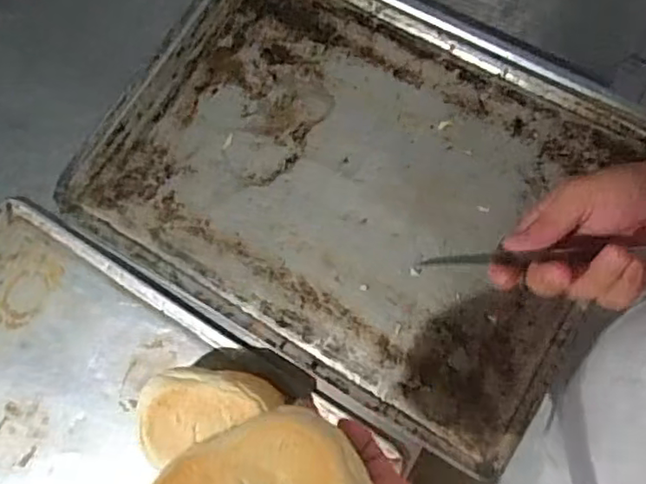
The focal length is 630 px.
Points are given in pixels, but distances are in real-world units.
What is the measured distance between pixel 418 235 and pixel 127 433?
0.31 metres

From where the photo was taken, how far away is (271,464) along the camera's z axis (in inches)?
13.01

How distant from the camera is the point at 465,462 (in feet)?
1.67

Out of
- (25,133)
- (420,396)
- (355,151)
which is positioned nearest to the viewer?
(420,396)

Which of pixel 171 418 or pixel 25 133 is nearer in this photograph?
pixel 171 418

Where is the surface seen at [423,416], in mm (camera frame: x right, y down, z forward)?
(83, 141, 520)

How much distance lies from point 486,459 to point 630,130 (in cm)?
30.9

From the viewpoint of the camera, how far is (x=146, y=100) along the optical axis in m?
0.62

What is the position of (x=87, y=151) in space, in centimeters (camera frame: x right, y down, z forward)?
(-22.1, -8.8, 62.2)

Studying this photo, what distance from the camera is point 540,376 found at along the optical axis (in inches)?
20.15

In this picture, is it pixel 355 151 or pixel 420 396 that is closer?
pixel 420 396

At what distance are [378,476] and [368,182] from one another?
0.913 feet

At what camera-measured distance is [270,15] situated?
2.054 feet

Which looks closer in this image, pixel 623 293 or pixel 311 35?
pixel 623 293

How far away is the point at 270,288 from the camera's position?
1.865 ft

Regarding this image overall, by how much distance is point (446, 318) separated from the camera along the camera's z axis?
53.0cm

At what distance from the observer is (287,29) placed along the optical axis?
618 millimetres

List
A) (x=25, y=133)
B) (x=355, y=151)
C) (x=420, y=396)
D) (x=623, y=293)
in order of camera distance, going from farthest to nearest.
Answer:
(x=25, y=133) → (x=355, y=151) → (x=420, y=396) → (x=623, y=293)

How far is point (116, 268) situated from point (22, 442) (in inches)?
6.61

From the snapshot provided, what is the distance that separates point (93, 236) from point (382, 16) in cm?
34.2

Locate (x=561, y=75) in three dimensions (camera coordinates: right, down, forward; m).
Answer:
(0.220, -0.154, 0.558)

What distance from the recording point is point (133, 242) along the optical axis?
596 millimetres

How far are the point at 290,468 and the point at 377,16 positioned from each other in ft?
1.44
